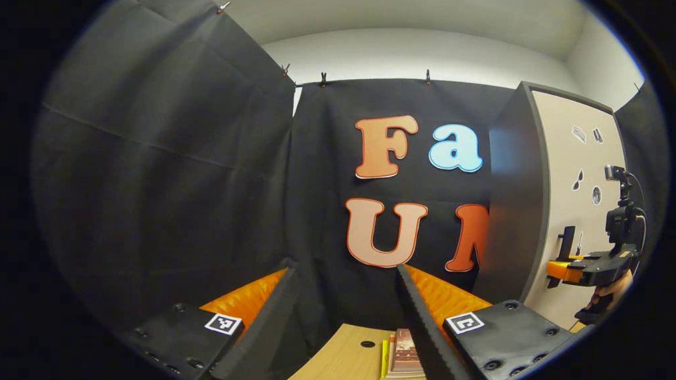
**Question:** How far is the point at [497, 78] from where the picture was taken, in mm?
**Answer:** 1284 mm.

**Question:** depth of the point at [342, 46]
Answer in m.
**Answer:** 1.789 m.

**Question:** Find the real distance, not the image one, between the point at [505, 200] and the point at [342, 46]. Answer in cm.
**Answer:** 225.4 cm.

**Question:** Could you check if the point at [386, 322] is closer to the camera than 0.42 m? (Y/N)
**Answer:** N.

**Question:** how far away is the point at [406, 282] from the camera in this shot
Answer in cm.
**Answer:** 12.2 cm.

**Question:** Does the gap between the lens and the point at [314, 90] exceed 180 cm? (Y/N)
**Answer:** N.

